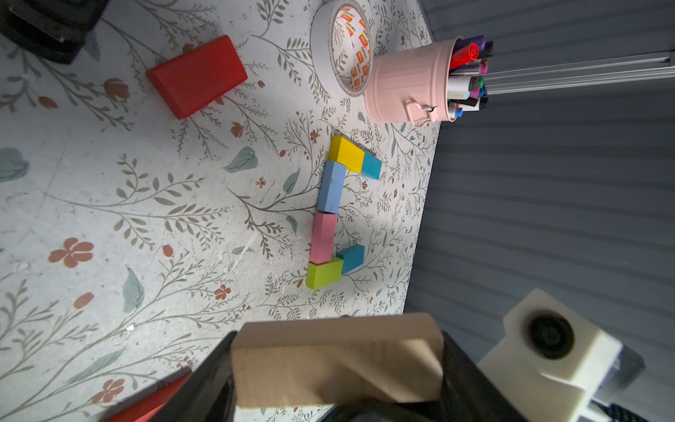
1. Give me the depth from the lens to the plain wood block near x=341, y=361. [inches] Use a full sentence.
From the viewpoint of this photo, the plain wood block near x=341, y=361 is 3.1 in away.
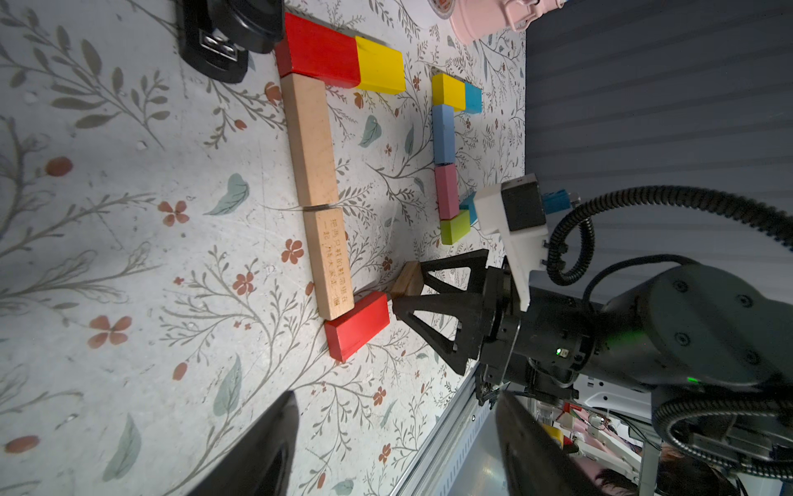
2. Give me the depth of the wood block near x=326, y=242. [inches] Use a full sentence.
From the viewpoint of this photo, the wood block near x=326, y=242 is 7.6 in away.
